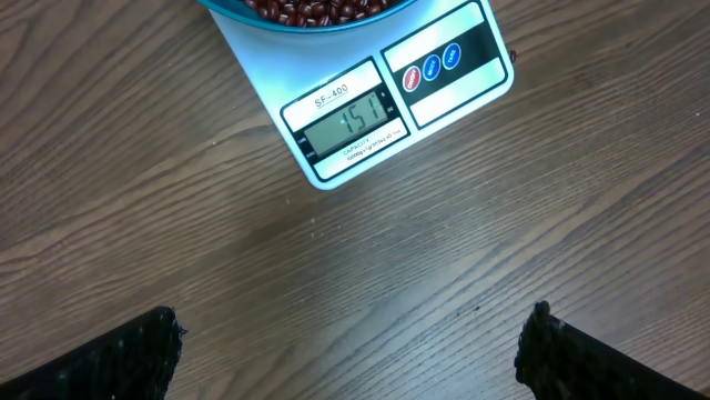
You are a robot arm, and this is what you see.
What two moves in the plane normal to the approach direction would put the TCP in line with the white scale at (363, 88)?
Options: 4 millimeters to the right, 36 millimeters up | 4 millimeters to the right, 36 millimeters down

4 millimeters to the right, 36 millimeters up

So how far away from us is the white scale in this picture?
Options: 49 millimeters | 229 millimeters | 82 millimeters | 137 millimeters

229 millimeters

